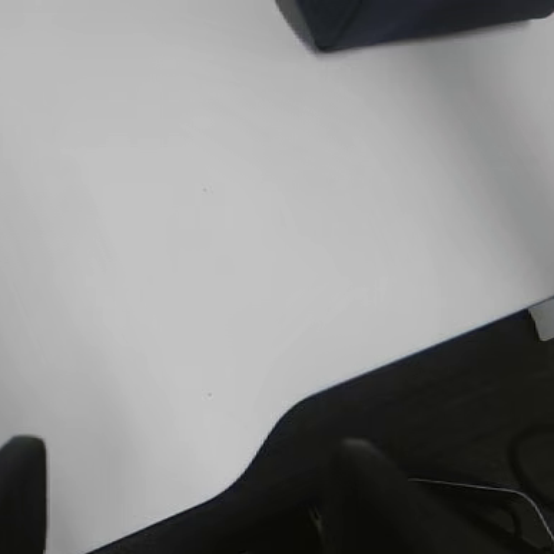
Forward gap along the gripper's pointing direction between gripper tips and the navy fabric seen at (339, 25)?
around 27.3 centimetres
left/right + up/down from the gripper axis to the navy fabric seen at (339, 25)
right 7.4 centimetres, up 8.3 centimetres
